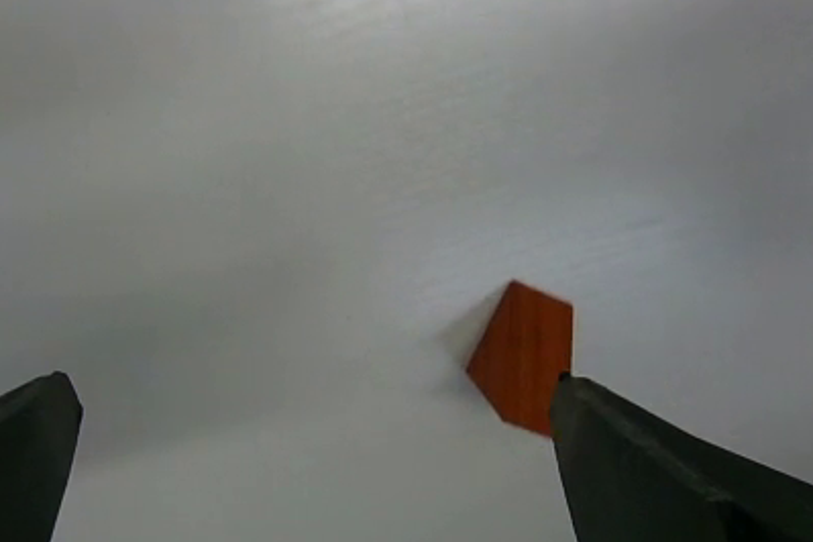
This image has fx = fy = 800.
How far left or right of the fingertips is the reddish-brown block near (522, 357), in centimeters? Around 7.2 cm right.
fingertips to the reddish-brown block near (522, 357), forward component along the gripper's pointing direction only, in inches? It's 3.5 in.
